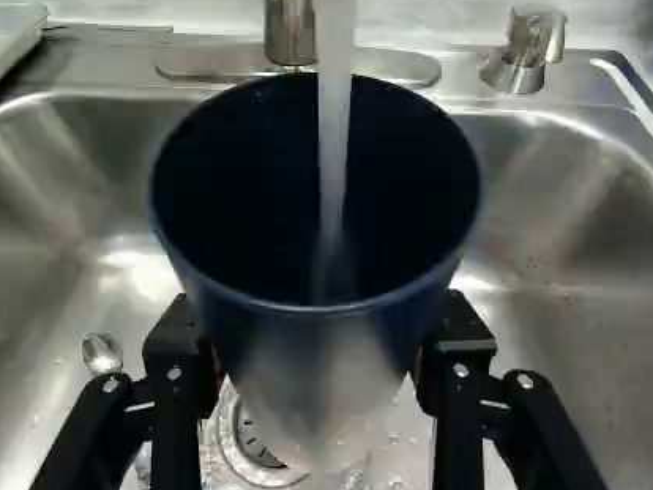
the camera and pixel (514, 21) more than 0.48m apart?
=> No.
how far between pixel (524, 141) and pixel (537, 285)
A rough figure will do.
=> Roughly 0.16m.
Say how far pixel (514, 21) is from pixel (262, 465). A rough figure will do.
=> Roughly 0.43m.
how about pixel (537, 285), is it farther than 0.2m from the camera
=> Yes.
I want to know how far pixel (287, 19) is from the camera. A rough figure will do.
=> Roughly 0.27m.
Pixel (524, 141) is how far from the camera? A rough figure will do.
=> Roughly 0.30m.
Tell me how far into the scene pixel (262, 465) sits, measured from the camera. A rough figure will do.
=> Roughly 0.35m.
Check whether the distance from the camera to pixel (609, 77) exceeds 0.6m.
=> No.
